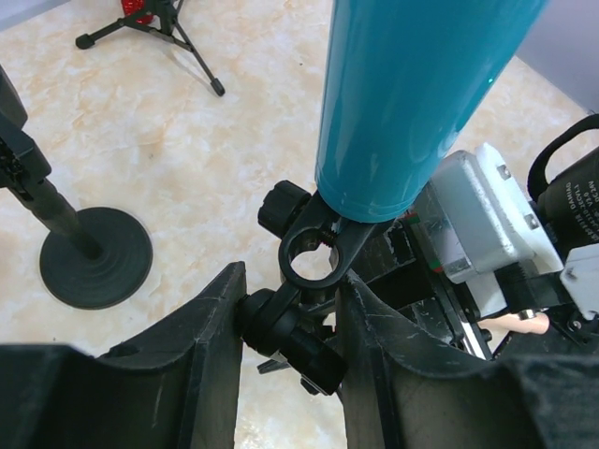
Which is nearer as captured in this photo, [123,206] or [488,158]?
[488,158]

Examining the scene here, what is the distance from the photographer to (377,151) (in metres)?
0.09

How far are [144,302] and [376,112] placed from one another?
1.291ft

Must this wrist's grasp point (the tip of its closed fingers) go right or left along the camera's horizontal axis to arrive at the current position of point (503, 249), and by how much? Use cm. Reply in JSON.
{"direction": "right", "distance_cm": 6.9}

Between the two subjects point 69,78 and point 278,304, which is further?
point 69,78

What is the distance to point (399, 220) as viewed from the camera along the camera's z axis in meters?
0.19

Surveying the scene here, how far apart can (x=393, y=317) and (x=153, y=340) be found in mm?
54

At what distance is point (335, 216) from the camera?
0.12 m

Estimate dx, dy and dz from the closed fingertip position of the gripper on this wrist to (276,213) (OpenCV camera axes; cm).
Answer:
(-0.3, -2.3, -2.5)

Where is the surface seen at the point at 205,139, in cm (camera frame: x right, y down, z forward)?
(-11.7, -10.5, 50.0)

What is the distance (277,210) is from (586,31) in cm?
74.4

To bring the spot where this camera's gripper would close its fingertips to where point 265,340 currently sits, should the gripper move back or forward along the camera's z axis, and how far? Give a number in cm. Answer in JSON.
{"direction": "back", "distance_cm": 3.6}

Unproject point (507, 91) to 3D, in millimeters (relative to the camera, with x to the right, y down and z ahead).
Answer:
(319, -205, 625)

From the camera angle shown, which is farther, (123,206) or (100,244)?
(123,206)

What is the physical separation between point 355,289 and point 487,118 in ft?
1.88

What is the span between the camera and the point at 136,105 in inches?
19.68

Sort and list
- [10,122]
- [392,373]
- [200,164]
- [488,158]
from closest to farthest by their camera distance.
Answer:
[392,373], [488,158], [10,122], [200,164]

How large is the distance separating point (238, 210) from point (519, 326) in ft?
1.12

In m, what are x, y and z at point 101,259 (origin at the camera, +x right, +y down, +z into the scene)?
(-0.202, 0.036, 0.405)

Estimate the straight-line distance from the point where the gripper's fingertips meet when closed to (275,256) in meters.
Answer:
0.31

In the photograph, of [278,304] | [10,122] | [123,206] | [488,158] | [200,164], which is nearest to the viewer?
[278,304]

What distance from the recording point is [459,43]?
64 mm

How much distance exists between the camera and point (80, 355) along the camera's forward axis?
4.0 centimetres

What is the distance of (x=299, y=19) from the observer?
603mm

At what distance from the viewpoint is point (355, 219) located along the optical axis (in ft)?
0.38

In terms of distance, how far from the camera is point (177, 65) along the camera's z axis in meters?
0.53

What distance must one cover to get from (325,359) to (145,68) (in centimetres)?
52.0
